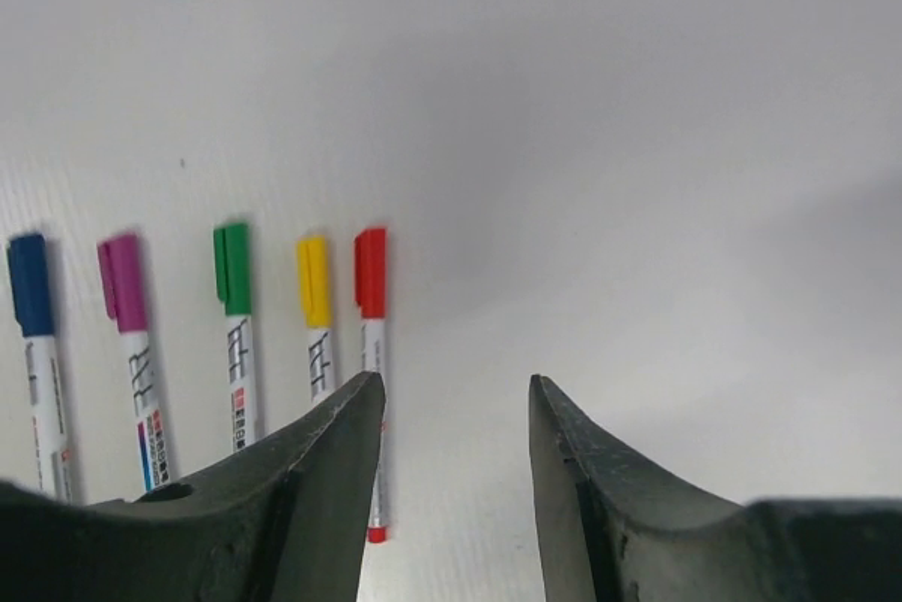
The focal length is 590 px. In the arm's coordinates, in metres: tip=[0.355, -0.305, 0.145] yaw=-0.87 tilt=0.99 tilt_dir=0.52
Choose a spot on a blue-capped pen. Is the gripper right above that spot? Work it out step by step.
Blue-capped pen: at (24, 249)
Going straight down, the gripper lands at: (413, 382)
Gap right in the image ≈ -0.159 m
Gap up in the image ≈ 0.053 m
Image right, in the arm's axes = (cos(yaw), sin(yaw)) = (cos(-0.87), sin(-0.87)) = (0.645, -0.764)
Image up, in the arm's axes = (-sin(yaw), cos(yaw)) = (0.764, 0.645)
Move = gap right × image right + gap up × image up = -0.159 × (0.645, -0.764) + 0.053 × (0.764, 0.645) = (-0.062, 0.156) m
New position = tip + move = (0.355, -0.305) + (-0.062, 0.156) = (0.293, -0.149) m
Distance to move = √((-0.062)² + 0.156²) = 0.168 m
Lined up (within 0.02 m)? 0.168 ≥ 0.02, so no
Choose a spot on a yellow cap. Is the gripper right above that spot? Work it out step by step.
Yellow cap: at (311, 249)
Going straight down, the gripper lands at: (413, 382)
Gap right in the image ≈ -0.048 m
Gap up in the image ≈ 0.058 m
Image right, in the arm's axes = (cos(yaw), sin(yaw)) = (cos(-0.87), sin(-0.87)) = (0.645, -0.764)
Image up, in the arm's axes = (-sin(yaw), cos(yaw)) = (0.764, 0.645)
Move = gap right × image right + gap up × image up = -0.048 × (0.645, -0.764) + 0.058 × (0.764, 0.645) = (0.013, 0.074) m
New position = tip + move = (0.355, -0.305) + (0.013, 0.074) = (0.368, -0.231) m
Distance to move = √(0.013² + 0.074²) = 0.075 m
Lined up (within 0.02 m)? 0.075 ≥ 0.02, so no
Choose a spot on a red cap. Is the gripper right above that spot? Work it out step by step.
Red cap: at (372, 241)
Going straight down, the gripper lands at: (413, 382)
Gap right in the image ≈ -0.021 m
Gap up in the image ≈ 0.064 m
Image right, in the arm's axes = (cos(yaw), sin(yaw)) = (cos(-0.87), sin(-0.87)) = (0.645, -0.764)
Image up, in the arm's axes = (-sin(yaw), cos(yaw)) = (0.764, 0.645)
Move = gap right × image right + gap up × image up = -0.021 × (0.645, -0.764) + 0.064 × (0.764, 0.645) = (0.035, 0.057) m
New position = tip + move = (0.355, -0.305) + (0.035, 0.057) = (0.390, -0.248) m
Distance to move = √(0.035² + 0.057²) = 0.067 m
Lined up (within 0.02 m)? 0.067 ≥ 0.02, so no
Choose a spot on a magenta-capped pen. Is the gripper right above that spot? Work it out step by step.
Magenta-capped pen: at (118, 253)
Going straight down, the gripper lands at: (413, 382)
Gap right in the image ≈ -0.124 m
Gap up in the image ≈ 0.053 m
Image right, in the arm's axes = (cos(yaw), sin(yaw)) = (cos(-0.87), sin(-0.87)) = (0.645, -0.764)
Image up, in the arm's axes = (-sin(yaw), cos(yaw)) = (0.764, 0.645)
Move = gap right × image right + gap up × image up = -0.124 × (0.645, -0.764) + 0.053 × (0.764, 0.645) = (-0.039, 0.129) m
New position = tip + move = (0.355, -0.305) + (-0.039, 0.129) = (0.316, -0.176) m
Distance to move = √((-0.039)² + 0.129²) = 0.135 m
Lined up (within 0.02 m)? 0.135 ≥ 0.02, so no
